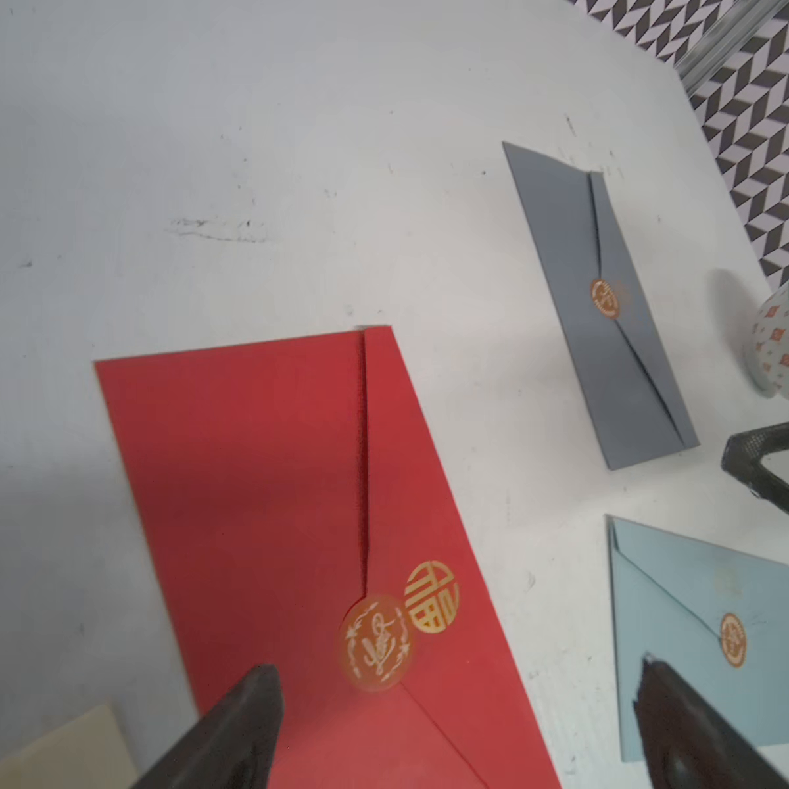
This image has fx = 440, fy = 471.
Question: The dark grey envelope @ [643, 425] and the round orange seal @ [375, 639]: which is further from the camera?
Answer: the dark grey envelope

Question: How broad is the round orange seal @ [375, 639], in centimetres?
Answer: approximately 2.9 centimetres

